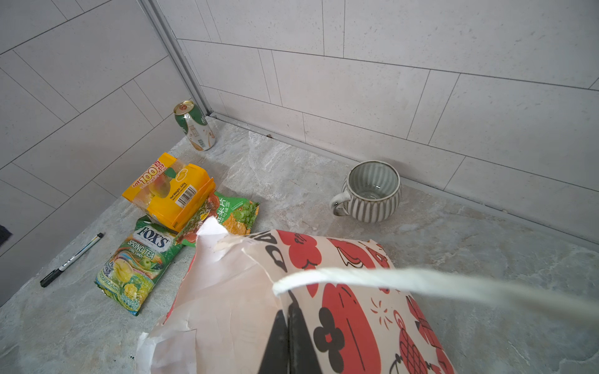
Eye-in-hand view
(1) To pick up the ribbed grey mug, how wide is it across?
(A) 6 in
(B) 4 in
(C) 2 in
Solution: B
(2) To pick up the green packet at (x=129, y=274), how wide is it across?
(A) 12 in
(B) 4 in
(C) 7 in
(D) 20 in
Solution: B
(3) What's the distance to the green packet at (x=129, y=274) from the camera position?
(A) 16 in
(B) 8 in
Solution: A
